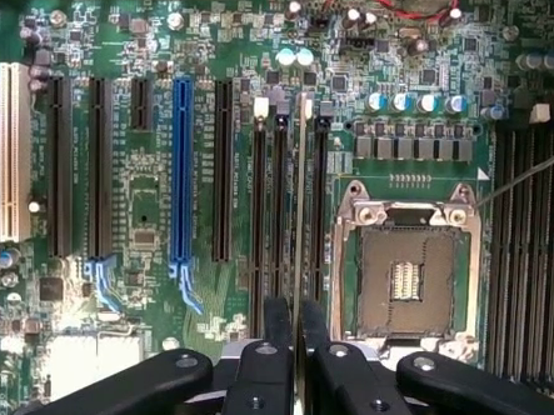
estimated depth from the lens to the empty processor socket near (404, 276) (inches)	10.3
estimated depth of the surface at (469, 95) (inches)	10.0
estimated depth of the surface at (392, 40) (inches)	9.8
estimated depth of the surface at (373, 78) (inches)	9.8
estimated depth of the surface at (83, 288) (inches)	9.9
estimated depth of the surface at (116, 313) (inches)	9.9
